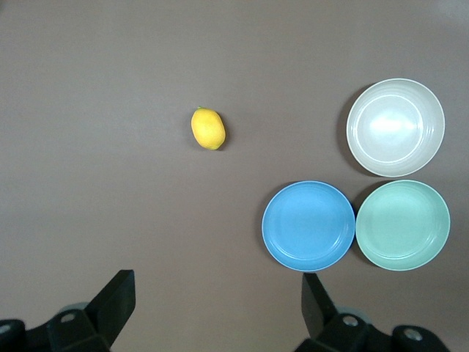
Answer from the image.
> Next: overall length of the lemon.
0.087m
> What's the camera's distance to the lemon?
0.551m
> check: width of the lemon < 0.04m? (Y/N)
N
